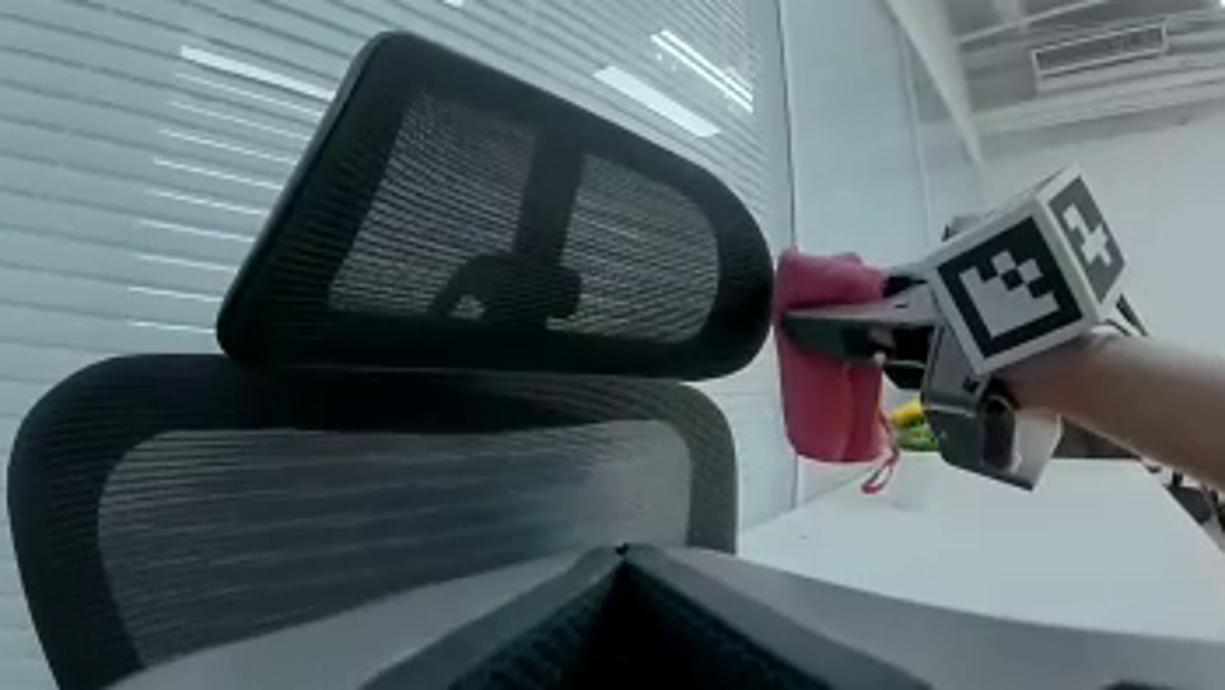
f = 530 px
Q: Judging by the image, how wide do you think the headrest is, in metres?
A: 0.173 metres.
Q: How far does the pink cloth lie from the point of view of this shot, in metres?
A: 0.331 metres.
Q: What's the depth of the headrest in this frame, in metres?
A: 0.267 metres.
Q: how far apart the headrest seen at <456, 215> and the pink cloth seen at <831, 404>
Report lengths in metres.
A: 0.263 metres.
